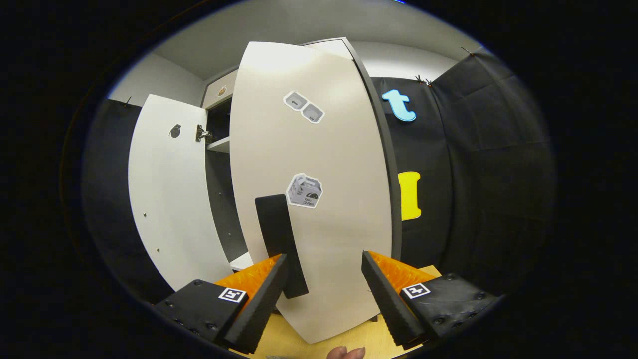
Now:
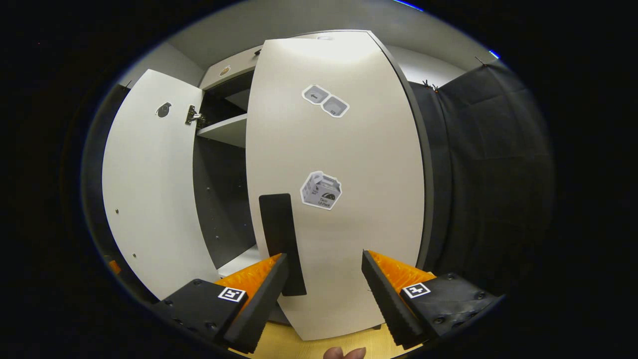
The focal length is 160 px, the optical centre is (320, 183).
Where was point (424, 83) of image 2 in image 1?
[417, 78]
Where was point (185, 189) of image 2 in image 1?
[200, 195]
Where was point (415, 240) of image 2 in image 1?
[388, 230]
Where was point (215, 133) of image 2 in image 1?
[222, 146]
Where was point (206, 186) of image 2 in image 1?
[218, 192]
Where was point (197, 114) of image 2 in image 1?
[205, 132]
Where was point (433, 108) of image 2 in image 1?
[428, 102]
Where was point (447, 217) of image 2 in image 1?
[449, 210]
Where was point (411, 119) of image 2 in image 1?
[377, 125]
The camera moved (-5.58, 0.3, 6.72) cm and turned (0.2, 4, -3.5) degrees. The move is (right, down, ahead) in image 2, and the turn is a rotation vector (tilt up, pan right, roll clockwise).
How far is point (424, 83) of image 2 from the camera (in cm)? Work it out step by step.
Match in image 1: (417, 78)
Lens distortion: too large to triangulate
Depth ~ 84.8 cm
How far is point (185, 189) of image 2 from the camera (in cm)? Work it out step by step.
Match in image 1: (200, 195)
Lens distortion: too large to triangulate
Depth ~ 27.0 cm
